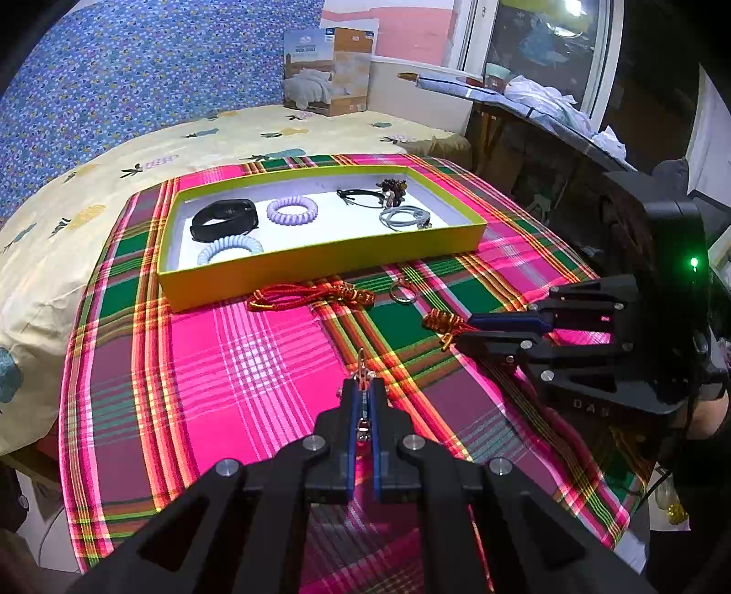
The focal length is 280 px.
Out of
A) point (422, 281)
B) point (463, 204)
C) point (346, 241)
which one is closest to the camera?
point (346, 241)

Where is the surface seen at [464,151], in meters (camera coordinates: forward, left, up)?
(1.046, -0.461, 0.723)

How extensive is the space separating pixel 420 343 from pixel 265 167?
0.340m

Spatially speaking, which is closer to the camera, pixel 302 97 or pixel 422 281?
pixel 422 281

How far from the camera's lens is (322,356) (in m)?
0.160

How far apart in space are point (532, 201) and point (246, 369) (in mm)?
1484

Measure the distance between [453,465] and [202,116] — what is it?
158.1 centimetres

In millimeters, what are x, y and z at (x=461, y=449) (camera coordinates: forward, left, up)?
(130, -53, -72)

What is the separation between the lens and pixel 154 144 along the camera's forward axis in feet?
2.397

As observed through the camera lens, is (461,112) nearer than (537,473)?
No

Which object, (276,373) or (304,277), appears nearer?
(276,373)

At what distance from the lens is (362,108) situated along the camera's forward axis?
1277mm

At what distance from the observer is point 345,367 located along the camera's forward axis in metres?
0.157

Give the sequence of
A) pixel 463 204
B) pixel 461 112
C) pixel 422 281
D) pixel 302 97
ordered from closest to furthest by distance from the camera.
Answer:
pixel 422 281
pixel 463 204
pixel 461 112
pixel 302 97

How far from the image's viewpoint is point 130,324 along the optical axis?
14.8 cm

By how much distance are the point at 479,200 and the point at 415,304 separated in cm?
27.4

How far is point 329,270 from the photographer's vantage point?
0.655 feet

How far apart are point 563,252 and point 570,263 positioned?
0.076 ft

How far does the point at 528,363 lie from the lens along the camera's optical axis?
0.132 metres

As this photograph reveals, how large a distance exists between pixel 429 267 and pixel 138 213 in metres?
0.342

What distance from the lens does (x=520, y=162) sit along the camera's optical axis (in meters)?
1.054

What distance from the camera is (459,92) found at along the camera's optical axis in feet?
1.604

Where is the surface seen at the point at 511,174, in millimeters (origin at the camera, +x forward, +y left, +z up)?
(1100, -725, 675)
